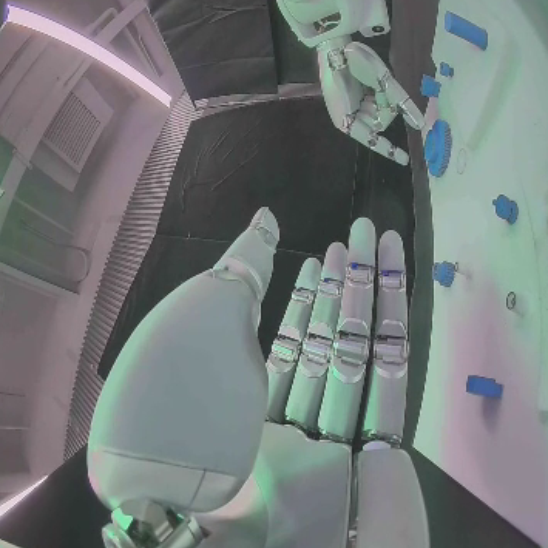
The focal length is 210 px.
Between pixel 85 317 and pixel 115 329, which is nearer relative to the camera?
pixel 115 329

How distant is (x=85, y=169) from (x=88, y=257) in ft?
2.607

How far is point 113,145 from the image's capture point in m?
1.562

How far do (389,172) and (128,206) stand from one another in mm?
1685

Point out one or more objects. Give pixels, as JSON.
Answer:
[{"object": "blue gear", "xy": [437, 148]}]

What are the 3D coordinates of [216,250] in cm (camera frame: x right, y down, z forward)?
(-26.0, -8.8, 93.1)

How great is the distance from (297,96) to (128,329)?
1.413m

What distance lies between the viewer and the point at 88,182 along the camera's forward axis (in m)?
1.404

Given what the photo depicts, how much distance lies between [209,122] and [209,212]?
0.621m

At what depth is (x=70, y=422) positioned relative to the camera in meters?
0.855

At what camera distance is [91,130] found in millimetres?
1356

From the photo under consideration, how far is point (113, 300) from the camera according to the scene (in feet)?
3.557

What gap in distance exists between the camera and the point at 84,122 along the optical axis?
4.098 feet

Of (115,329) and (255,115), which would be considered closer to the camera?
(115,329)

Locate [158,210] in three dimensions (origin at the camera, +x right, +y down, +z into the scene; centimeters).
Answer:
(-73.6, -34.6, 119.6)

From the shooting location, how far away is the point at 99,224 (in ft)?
4.391

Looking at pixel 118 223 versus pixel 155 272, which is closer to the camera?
pixel 155 272

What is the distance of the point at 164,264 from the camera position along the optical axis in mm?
1012
